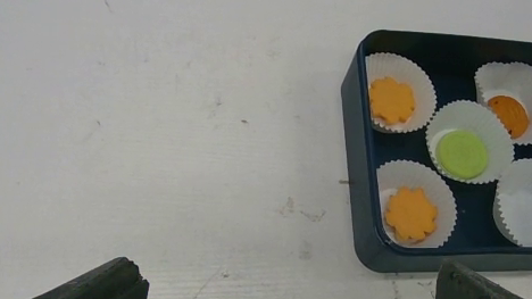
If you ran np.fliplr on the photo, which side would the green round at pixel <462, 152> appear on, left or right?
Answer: left
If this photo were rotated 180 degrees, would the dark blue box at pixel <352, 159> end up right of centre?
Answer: no
